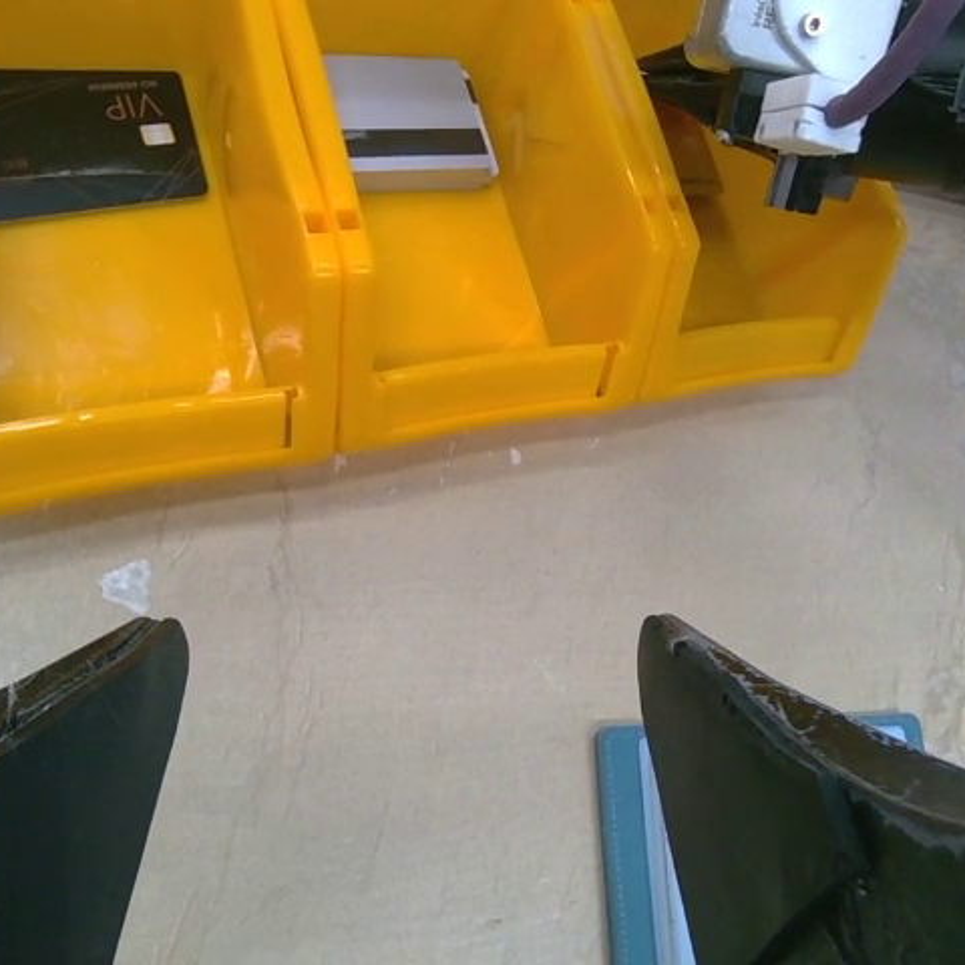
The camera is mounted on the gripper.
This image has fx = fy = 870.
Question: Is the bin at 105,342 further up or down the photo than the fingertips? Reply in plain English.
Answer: In the photo, the bin at 105,342 appears further up.

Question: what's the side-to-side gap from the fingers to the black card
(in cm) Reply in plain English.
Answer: I need to move sideways to line up with the black card, and the move is 13.2 cm left.

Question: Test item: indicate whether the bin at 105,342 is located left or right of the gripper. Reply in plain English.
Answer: To center on the bin at 105,342, the arm must translate left.

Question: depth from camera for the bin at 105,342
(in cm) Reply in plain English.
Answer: The photo places the bin at 105,342 at a depth of 29.4 cm.

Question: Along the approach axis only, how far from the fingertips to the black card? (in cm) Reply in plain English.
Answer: In the gripper's forward direction, the gap from the tips to the black card measures 21.5 cm.

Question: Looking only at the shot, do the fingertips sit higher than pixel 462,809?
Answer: Yes.

